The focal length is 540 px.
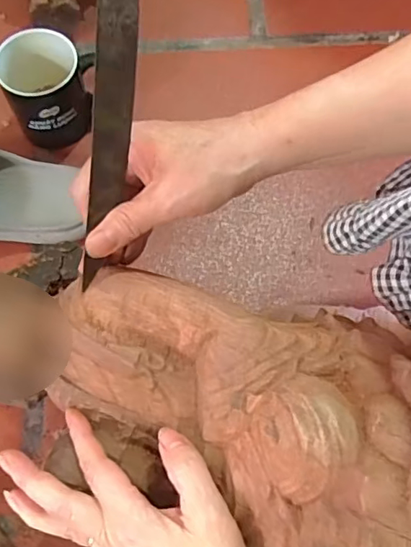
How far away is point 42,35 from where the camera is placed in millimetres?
507

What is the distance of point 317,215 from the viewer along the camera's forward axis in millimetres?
570

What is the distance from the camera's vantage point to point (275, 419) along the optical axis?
0.924 ft

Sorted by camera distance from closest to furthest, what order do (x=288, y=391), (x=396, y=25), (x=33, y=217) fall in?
(x=288, y=391), (x=33, y=217), (x=396, y=25)

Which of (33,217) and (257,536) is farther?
(33,217)

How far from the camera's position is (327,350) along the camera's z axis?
0.32 meters

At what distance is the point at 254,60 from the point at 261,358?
0.44m

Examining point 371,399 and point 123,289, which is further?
point 123,289

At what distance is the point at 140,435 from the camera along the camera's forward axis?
36.0 cm

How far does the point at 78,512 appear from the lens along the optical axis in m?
0.32

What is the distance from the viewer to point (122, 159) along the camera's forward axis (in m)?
0.30

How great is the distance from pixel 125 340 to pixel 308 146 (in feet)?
0.52

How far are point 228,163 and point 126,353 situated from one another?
13.1cm

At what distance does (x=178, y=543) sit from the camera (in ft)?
0.98

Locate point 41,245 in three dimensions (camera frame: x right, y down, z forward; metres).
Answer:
(-0.167, -0.028, 0.536)

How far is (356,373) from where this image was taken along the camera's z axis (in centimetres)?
29.9

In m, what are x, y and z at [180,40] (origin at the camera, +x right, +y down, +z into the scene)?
(-0.030, -0.280, 0.632)

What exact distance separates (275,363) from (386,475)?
79 millimetres

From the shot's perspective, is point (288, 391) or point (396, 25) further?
point (396, 25)

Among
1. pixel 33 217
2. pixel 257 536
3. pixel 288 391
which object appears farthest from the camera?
pixel 33 217

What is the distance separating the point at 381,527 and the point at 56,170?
0.43m

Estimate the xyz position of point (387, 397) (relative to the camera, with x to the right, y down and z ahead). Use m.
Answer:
(0.096, 0.066, 0.291)

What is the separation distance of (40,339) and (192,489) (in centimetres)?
13.2
